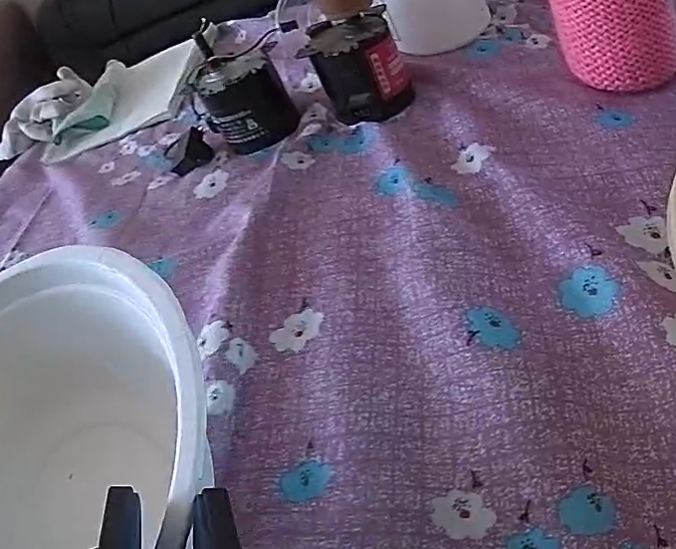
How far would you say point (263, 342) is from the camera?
0.27 meters

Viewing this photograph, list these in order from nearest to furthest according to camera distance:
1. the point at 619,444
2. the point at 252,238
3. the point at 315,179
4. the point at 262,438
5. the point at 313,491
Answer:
1. the point at 619,444
2. the point at 313,491
3. the point at 262,438
4. the point at 252,238
5. the point at 315,179

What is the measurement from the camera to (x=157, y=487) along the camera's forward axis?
16.8cm

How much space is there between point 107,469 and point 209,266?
16.6 cm

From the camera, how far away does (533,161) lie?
29.7 centimetres

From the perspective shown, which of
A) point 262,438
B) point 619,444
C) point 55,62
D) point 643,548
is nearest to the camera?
point 643,548

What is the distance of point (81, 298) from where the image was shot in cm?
18.0

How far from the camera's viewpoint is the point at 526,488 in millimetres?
182

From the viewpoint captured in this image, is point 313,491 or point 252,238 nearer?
point 313,491

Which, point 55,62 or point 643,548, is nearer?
point 643,548

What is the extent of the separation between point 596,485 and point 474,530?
42 mm

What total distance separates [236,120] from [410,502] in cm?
29.4

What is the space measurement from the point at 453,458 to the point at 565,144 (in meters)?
0.18

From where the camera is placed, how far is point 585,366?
0.21 meters

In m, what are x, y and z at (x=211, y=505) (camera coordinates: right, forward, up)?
(-0.022, 0.104, -0.042)

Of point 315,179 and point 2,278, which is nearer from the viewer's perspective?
point 2,278

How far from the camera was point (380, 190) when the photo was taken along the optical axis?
0.32 meters

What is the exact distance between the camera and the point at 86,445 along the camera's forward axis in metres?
0.18

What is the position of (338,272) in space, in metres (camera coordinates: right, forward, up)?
(0.001, 0.288, 0.001)

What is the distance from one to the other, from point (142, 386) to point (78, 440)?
3.4 cm

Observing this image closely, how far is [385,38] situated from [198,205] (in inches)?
6.52

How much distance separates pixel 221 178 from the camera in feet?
1.33

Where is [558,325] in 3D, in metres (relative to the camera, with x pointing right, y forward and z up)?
(0.087, 0.226, -0.017)
